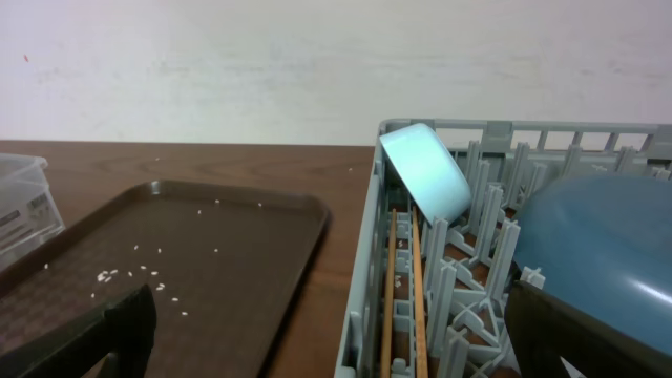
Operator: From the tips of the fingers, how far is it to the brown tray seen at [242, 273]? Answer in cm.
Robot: About 27.5cm.
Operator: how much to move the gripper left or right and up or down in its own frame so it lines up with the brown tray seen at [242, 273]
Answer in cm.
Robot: 9.4cm to the left / 15.4cm down.
